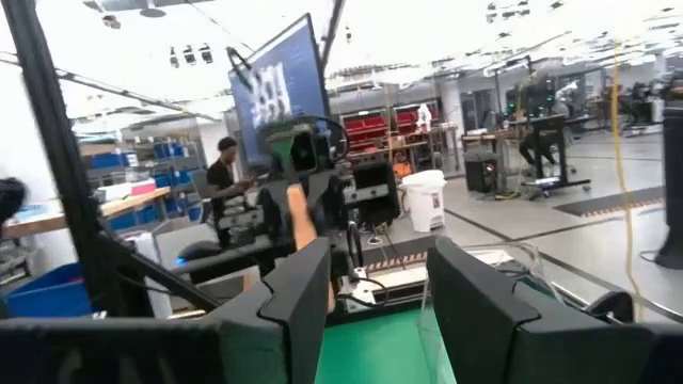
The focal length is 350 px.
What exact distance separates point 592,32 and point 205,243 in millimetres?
6110

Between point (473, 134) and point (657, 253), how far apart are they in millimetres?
3131

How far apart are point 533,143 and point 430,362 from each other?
4395 millimetres

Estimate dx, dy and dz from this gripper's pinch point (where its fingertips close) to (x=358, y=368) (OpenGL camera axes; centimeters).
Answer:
(0.6, -22.7, -37.5)

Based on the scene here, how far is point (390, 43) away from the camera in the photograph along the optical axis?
5060 mm

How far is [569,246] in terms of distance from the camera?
2.707m

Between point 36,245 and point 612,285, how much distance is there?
15.497ft

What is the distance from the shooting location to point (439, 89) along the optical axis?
17.552 ft

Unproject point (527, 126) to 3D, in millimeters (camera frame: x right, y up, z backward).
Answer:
(2156, 801, -4081)

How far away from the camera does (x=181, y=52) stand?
188.93 inches

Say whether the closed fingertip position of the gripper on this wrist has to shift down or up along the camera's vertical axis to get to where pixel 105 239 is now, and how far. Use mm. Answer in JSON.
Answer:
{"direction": "down", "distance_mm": 55}

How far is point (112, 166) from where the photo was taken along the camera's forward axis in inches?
174.63

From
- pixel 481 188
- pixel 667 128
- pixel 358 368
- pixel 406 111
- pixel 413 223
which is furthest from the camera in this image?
pixel 406 111

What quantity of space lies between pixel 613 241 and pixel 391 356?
2.954m

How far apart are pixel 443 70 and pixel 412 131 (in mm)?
1024

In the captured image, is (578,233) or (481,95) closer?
(578,233)

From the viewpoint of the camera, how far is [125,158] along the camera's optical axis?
15.403 ft

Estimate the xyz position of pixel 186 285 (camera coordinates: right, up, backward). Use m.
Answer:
(-0.272, -0.156, -0.584)

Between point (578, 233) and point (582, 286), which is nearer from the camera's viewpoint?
point (582, 286)

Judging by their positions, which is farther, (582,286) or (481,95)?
(481,95)

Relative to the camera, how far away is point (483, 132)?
494.0 centimetres

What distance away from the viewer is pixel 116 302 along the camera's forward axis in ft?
1.855

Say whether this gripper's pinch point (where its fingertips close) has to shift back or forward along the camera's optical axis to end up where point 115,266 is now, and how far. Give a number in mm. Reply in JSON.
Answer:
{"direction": "forward", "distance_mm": 459}

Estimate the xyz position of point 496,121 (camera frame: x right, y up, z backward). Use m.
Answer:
(2.282, 1.103, -5.216)

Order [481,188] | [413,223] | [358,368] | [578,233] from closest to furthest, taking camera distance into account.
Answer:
1. [358,368]
2. [578,233]
3. [413,223]
4. [481,188]

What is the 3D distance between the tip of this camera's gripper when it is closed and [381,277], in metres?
0.671

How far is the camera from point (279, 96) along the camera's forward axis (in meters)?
1.180
